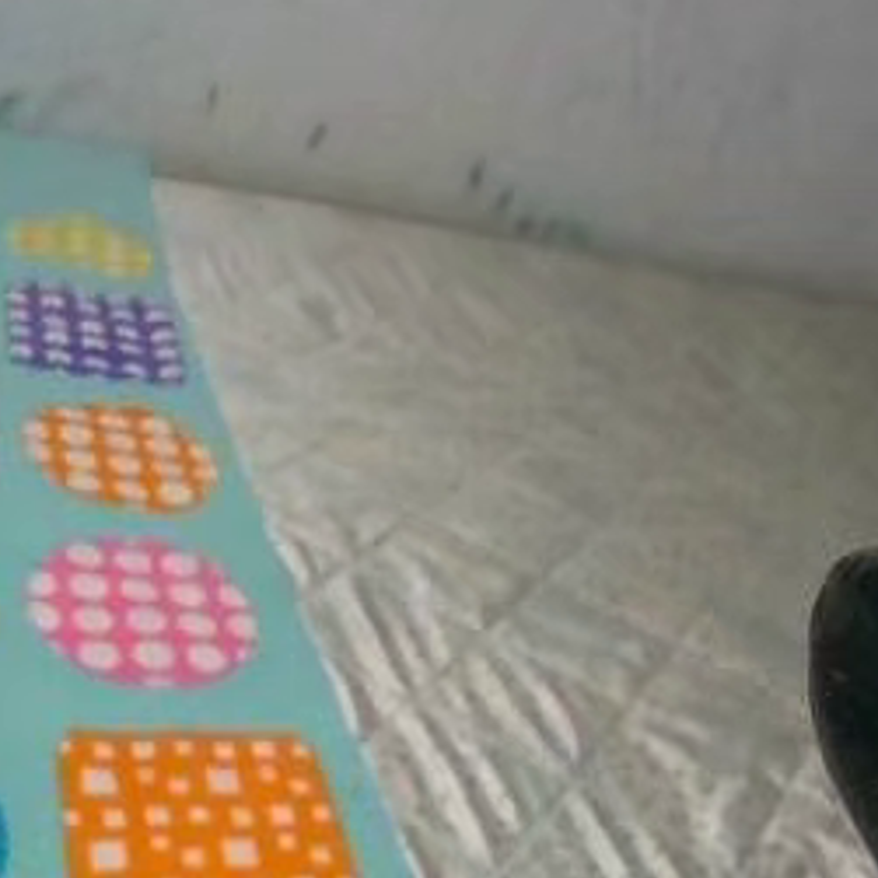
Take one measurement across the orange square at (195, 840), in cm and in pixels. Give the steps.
Actual size: about 13.3 cm
Edge pixels: (67, 846), (343, 834)
Apparent size = sqrt((343 - 67)^2 + (846 - 834)^2) = 276 px
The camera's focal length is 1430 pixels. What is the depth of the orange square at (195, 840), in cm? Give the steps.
Distance = focal length * actual size / apparent size = 1430 * 13.3 / 276 = 68.9 cm
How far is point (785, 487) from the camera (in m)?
1.183
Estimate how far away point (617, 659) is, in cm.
88.8
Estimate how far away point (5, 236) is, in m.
1.181
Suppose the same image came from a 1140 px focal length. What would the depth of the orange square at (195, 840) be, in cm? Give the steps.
Distance = focal length * actual size / apparent size = 1140 * 13.3 / 276 = 54.9 cm
